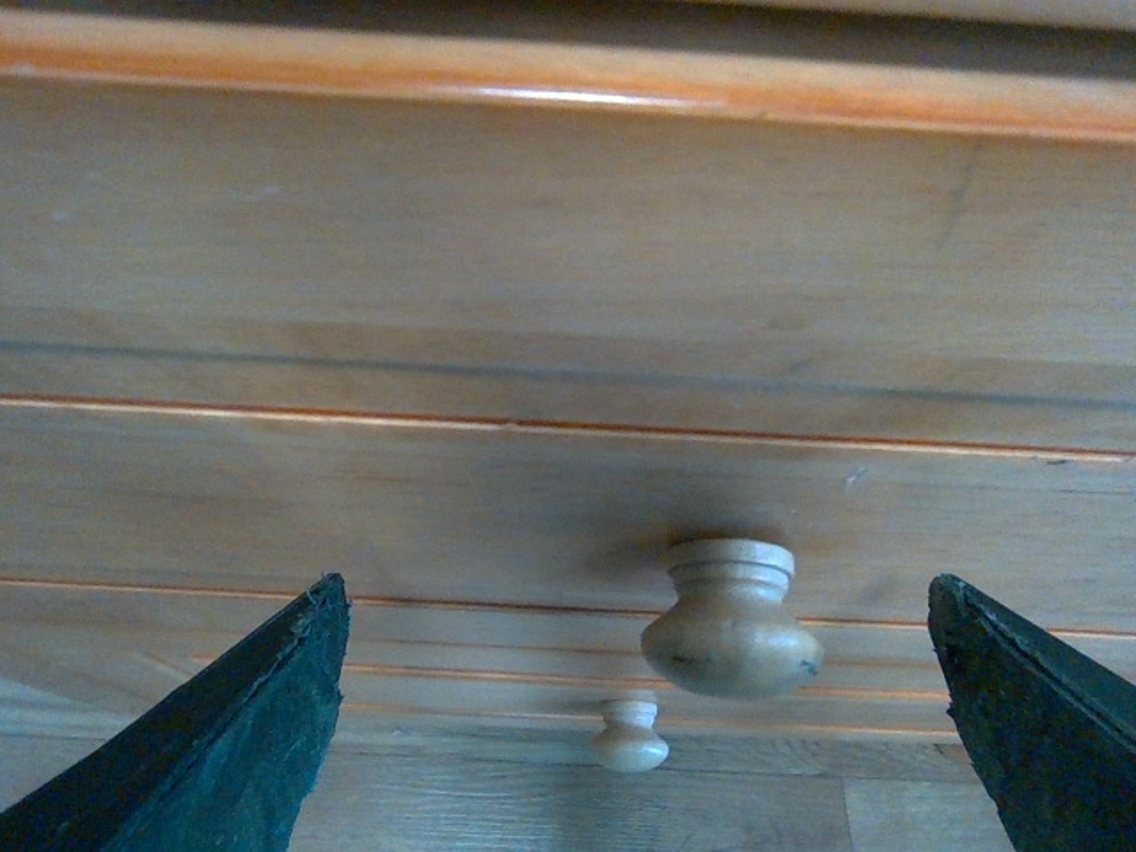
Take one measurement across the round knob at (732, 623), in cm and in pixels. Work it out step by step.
Actual span ≈ 2.2 cm
Opposite edges: (732, 538), (732, 698)
Apparent span = 698 − 538 = 160 px
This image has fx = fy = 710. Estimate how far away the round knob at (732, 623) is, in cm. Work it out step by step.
Distance = focal length × actual span ÷ apparent span = 710 × 2.2 ÷ 160 = 9.8 cm
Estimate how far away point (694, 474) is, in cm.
8.5
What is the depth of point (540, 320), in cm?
6.2
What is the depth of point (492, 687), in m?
0.22
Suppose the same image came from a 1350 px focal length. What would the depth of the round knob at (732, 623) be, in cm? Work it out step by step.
Distance = focal length × actual span ÷ apparent span = 1350 × 2.2 ÷ 160 = 18.6 cm
